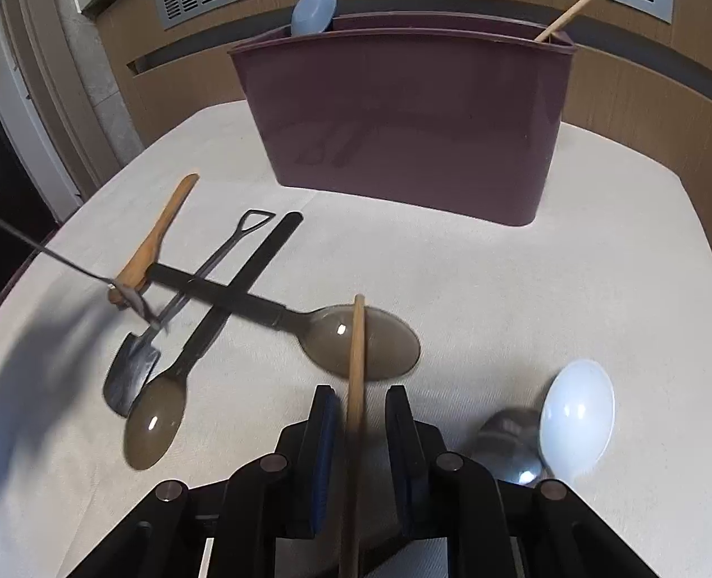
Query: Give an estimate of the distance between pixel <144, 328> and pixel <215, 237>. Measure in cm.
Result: 7.4 cm.
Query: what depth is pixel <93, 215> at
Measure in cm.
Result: 28.1 cm.
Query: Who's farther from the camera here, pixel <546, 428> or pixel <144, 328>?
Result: Pixel <144, 328>.
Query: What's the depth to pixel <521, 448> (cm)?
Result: 10.6 cm.
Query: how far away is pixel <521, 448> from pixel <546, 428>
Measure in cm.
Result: 1.3 cm.
